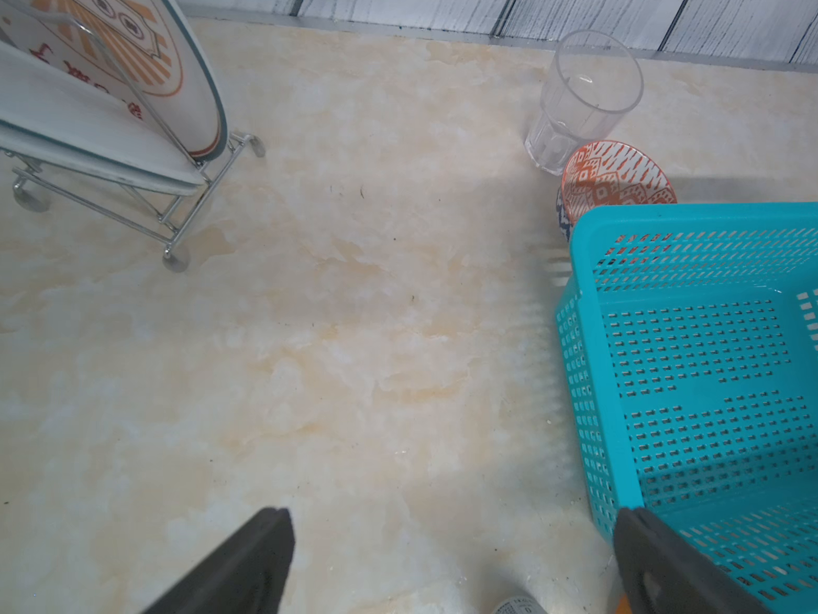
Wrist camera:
Operator: Which of the orange-patterned bowl near (610, 174) and the basket near (747, 324) has the smaller distance to the fingertips? Format: JSON
Robot: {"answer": "orange-patterned bowl"}
Operator: You're looking through the wrist camera. How would you move to aim straight at the cup near (583, 123), in cm? Format: JSON Count left and down as positive.
Robot: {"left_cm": -12.3, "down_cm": -8.8}
Operator: How far forward must the end effector still travel before its fingertips come level with the cup near (583, 123), in cm? Format: JSON
Robot: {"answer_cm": 28.1}
